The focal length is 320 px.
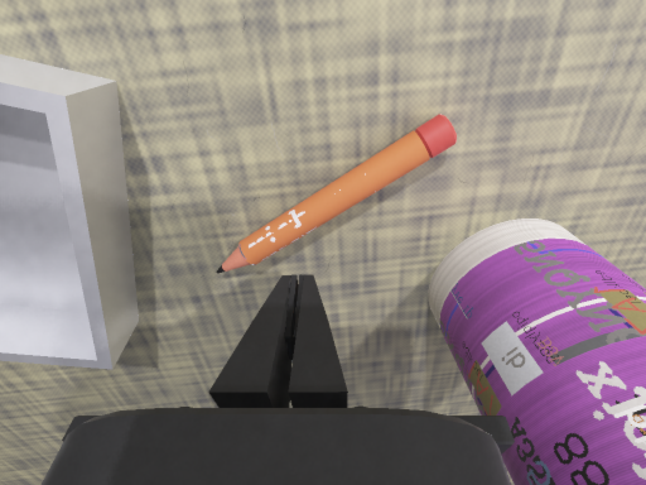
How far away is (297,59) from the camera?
95mm

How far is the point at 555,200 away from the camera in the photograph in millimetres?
127

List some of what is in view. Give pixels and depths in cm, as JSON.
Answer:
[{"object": "pen", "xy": [345, 192], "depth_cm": 10.8}]

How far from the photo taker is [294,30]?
0.091 m

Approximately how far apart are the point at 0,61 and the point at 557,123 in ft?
0.542

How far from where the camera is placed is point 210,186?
0.114 metres

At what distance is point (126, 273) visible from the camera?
125 mm

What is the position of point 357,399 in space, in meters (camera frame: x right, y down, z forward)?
(0.021, 0.094, 0.195)

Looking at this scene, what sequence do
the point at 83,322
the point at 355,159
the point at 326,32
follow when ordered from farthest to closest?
the point at 83,322 → the point at 355,159 → the point at 326,32

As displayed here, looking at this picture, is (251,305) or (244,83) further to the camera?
(251,305)

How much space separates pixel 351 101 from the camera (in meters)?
0.102

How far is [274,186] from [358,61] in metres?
0.048

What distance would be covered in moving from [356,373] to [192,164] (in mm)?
137

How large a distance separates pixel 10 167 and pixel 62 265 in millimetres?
39

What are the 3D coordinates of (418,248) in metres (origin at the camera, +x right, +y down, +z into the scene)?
(0.040, 0.002, 0.136)

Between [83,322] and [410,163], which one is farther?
[83,322]

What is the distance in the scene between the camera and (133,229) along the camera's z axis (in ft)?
0.398

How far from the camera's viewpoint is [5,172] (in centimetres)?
10.4
